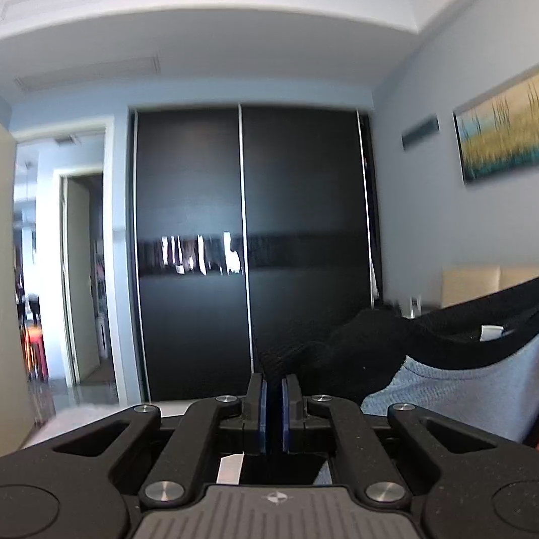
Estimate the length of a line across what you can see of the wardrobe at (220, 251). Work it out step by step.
Physical size: about 174.7 cm
Edge pixels: (133, 256), (378, 242)
Size in pixels = sqrt((378 - 133)^2 + (256 - 242)^2) = 245 px
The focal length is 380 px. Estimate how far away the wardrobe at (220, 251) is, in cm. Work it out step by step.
Depth = focal length * physical size / size in pixels = 380 * 174.7 / 245 = 271.0 cm
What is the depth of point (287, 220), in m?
2.57
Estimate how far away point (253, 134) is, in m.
2.50
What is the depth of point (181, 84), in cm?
233.3
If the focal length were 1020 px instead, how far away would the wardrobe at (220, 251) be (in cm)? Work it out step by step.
Depth = focal length * physical size / size in pixels = 1020 * 174.7 / 245 = 727.3 cm
